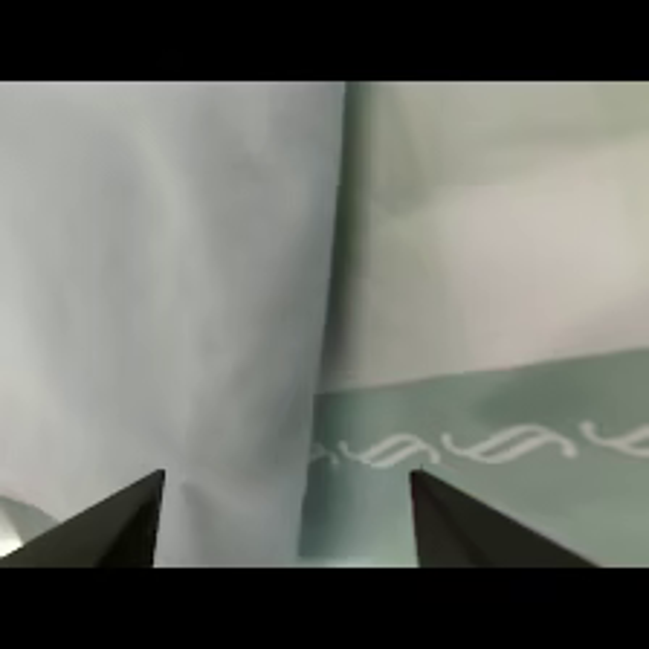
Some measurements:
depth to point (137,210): 0.223 meters
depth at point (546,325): 0.147 meters
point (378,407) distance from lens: 0.188 meters
